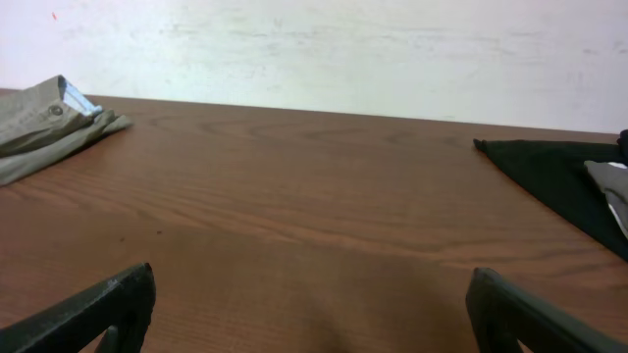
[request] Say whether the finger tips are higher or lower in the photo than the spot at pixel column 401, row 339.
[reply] higher
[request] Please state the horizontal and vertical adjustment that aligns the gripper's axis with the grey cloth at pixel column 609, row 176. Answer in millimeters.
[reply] 344 mm right; 81 mm down
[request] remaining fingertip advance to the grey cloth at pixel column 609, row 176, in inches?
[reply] 10.4 in
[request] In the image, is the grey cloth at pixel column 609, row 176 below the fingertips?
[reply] no
